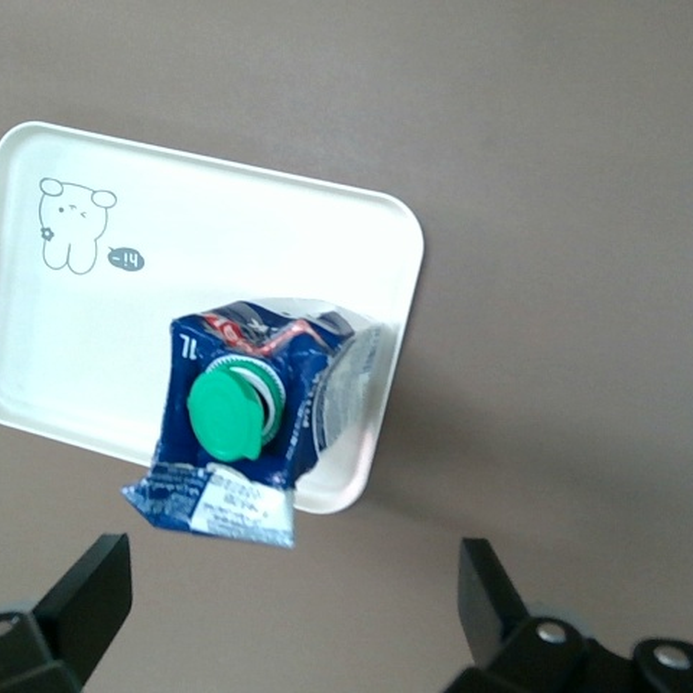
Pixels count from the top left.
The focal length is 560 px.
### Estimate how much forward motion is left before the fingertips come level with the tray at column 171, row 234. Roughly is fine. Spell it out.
twenty-three centimetres

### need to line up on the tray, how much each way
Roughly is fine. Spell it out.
left ten centimetres / up eleven centimetres

